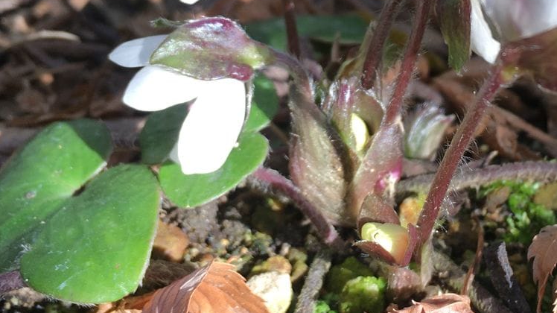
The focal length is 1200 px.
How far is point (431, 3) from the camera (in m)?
0.127
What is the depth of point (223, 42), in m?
0.126
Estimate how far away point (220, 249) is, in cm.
14.3
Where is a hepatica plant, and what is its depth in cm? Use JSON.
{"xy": [365, 96], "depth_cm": 13.4}
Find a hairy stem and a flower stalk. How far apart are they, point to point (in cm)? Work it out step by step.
Hairy stem: pixel (421, 2), depth ≈ 12.6 cm
Flower stalk: pixel (458, 149), depth ≈ 11.9 cm
Offset across the image ≈ 1.5 cm
Depth offset = 12.6 - 11.9 = 0.7 cm
Distance = √(offset across the image² + depth offset²) = √(1.5² + 0.7²) = 1.7 cm
